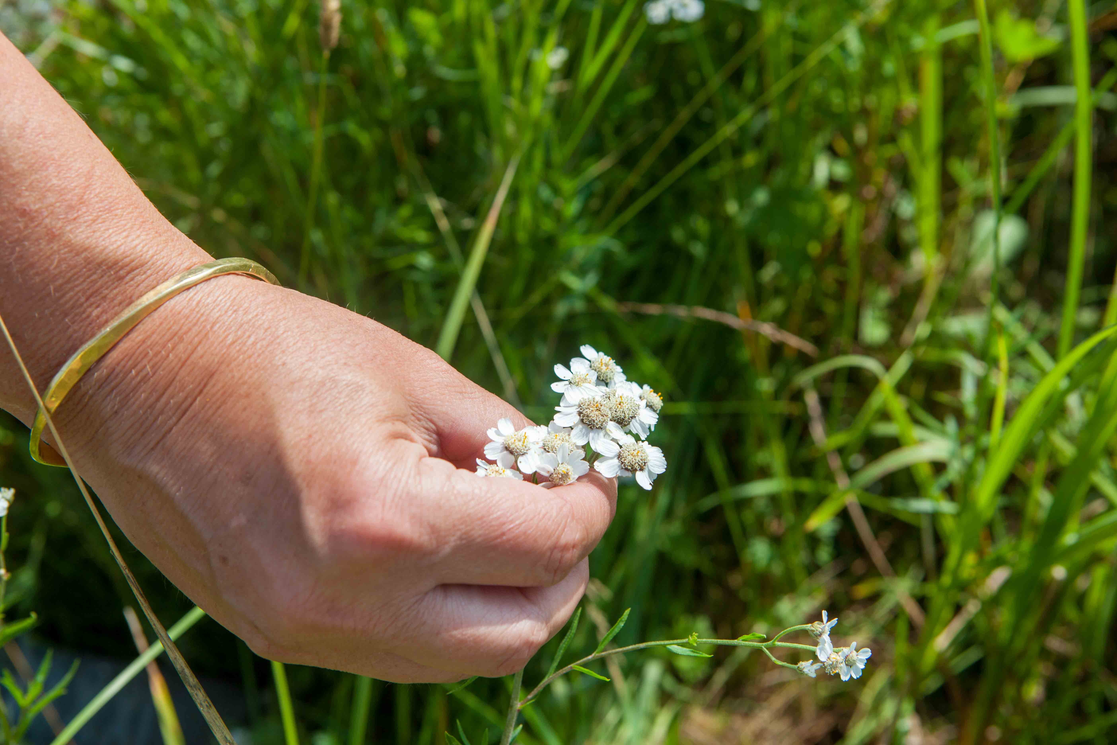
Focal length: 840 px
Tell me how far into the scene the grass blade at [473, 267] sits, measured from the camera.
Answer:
roughly 0.273 m
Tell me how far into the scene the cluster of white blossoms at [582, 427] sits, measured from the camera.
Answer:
roughly 0.188 m
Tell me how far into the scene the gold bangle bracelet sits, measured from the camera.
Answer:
roughly 0.175 m
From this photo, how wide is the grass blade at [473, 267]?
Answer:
roughly 0.005 m
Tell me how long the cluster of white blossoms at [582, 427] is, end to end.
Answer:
roughly 0.044 m
